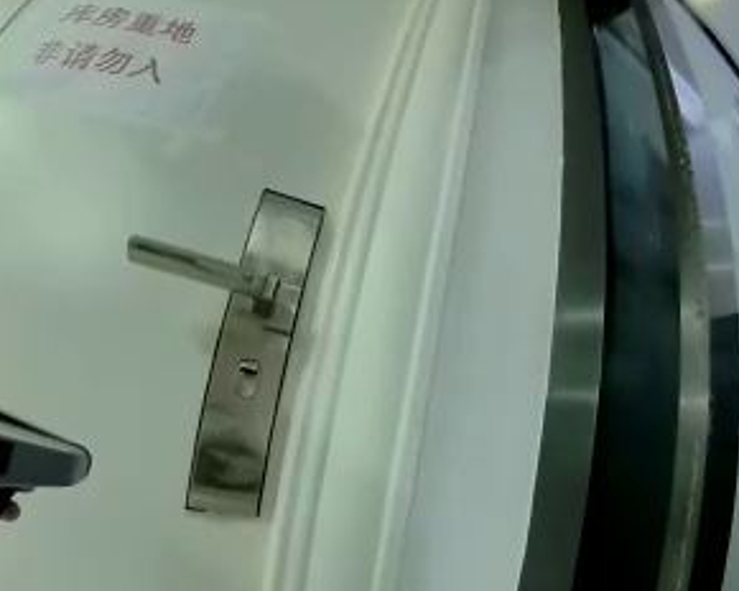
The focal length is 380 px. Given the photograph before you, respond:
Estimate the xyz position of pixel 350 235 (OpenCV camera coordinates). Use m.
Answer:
(-0.019, -0.060, 0.405)

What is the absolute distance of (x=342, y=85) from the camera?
1.674 feet

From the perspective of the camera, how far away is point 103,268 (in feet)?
1.14

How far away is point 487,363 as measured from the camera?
0.40m

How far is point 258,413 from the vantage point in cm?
33.7

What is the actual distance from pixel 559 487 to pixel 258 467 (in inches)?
12.70

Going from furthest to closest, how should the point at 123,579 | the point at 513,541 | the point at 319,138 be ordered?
the point at 319,138, the point at 513,541, the point at 123,579

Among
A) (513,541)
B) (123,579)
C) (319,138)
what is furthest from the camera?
(319,138)

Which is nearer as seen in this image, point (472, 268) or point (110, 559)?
point (110, 559)

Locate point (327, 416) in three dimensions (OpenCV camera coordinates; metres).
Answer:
(-0.039, 0.105, 0.331)

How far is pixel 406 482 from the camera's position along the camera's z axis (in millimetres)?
315

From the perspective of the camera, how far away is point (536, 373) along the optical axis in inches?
16.95

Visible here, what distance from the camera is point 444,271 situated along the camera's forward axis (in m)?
0.40

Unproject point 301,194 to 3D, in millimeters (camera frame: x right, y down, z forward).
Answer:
(-73, -110, 437)

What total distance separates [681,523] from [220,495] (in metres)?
0.45

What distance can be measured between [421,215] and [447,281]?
0.07 metres

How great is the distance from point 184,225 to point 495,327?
341mm

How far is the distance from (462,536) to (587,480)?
0.15m

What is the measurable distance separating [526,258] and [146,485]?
0.48 m

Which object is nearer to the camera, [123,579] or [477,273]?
[123,579]

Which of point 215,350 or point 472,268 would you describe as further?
point 472,268

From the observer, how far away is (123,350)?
0.33 meters

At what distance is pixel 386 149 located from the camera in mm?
450
